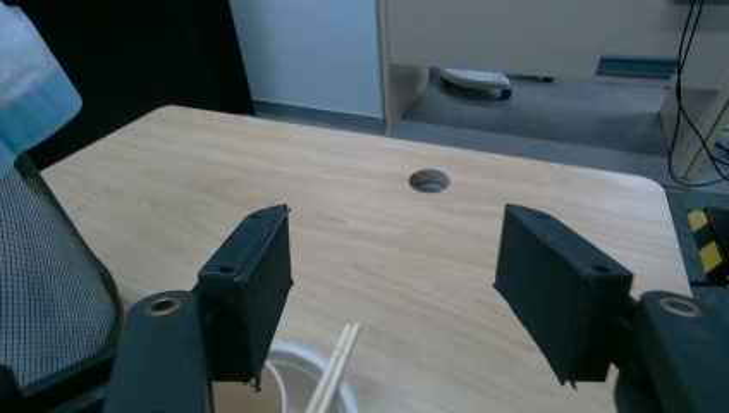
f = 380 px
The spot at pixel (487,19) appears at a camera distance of 1.31 m.
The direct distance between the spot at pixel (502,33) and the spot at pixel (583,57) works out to 0.28 m.
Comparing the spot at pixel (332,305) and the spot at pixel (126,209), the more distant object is the spot at pixel (126,209).
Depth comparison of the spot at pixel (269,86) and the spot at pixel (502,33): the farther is the spot at pixel (269,86).
